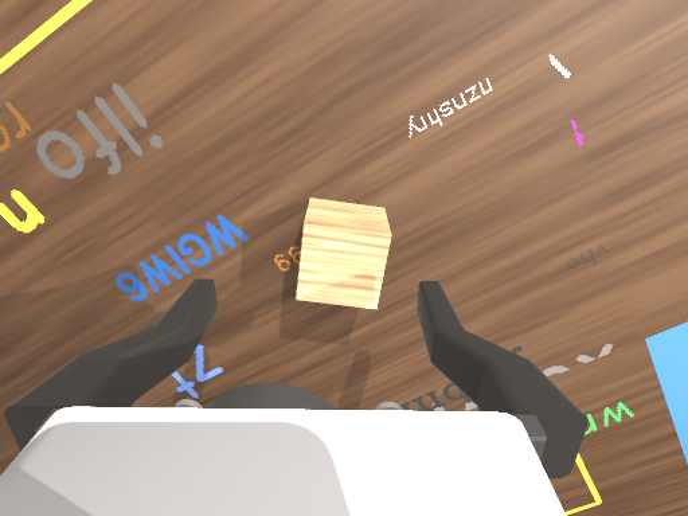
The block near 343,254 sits 14.8 cm from the camera.
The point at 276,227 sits 17.7 cm from the camera.
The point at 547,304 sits 19.2 cm from the camera.
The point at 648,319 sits 19.5 cm from the camera.
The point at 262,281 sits 18.7 cm from the camera.
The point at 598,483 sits 24.3 cm from the camera.
